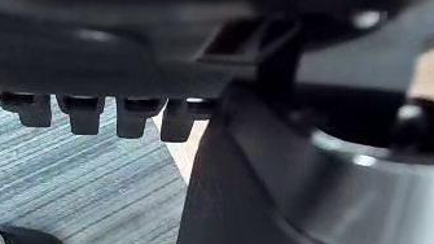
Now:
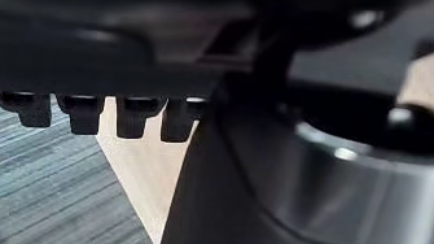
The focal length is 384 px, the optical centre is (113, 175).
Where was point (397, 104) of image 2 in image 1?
on the gripper
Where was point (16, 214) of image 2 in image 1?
[79, 211]
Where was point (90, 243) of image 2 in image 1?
[152, 242]
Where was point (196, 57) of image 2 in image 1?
on the gripper
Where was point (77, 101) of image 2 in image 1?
on the gripper
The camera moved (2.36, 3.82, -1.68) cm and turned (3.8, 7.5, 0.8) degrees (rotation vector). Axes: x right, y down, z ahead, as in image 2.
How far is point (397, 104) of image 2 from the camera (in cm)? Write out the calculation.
Same point in image 1: it moves with the camera, so can't triangulate
Depth by eye: about 4.8 cm
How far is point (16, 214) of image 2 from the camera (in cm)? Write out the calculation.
Same point in image 1: (79, 211)
Lens distortion: small
Corrected for the turn = (79, 211) rotated by (-3.8, -7.5, -0.8) degrees = (28, 239)
Disparity in y = 239 - 214 = 25 px
Pixels from centre = 239 - 175 = 64 px
Depth = (focal length * move down - pixels from centre * move ahead) / disparity = (384 * 3.82 - 64 * (-1.68)) / 25 = (1466.88 - (-107.52)) / 25 = 1574.4 / 25 = 63.0 cm
